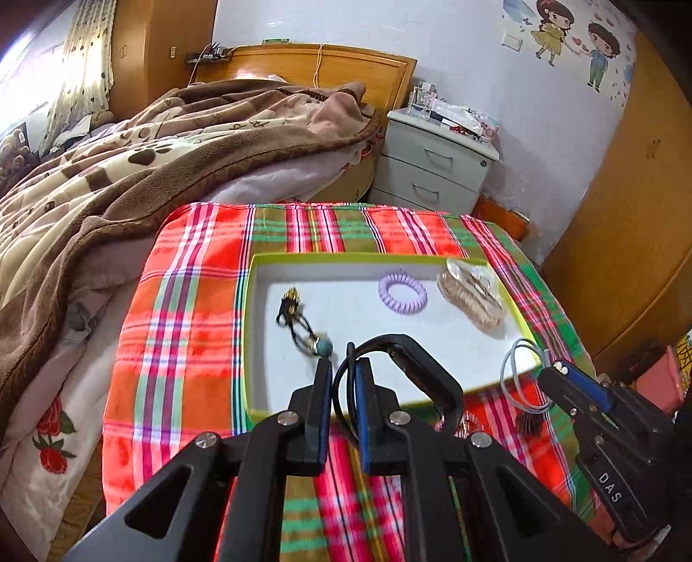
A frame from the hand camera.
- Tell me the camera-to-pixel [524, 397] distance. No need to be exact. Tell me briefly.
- Around 21 centimeters.
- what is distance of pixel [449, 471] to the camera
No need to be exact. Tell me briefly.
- Somewhere near 6 centimeters.
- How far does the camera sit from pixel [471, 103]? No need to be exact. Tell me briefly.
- 89 centimeters, roughly.
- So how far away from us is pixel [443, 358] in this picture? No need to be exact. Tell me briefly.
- It's about 23 centimeters away.
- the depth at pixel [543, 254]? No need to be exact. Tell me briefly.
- It's 117 centimeters away.
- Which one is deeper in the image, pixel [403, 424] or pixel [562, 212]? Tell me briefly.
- It would be pixel [562, 212].
